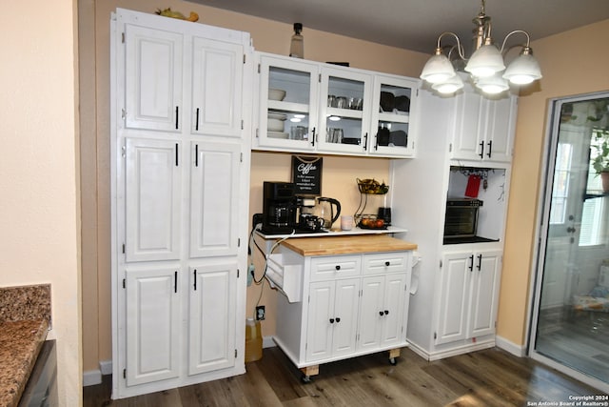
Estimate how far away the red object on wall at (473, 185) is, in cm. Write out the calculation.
Endpoints: (475, 174), (470, 198)
Real size: about 22.2 cm
Size in the image = sqrt((475 - 470)^2 + (198 - 174)^2) = 25 px
Focal length: about 370 px
Distance from the camera = focal length * real size / size in the image = 370 * 22.2 / 25 = 328.6 cm
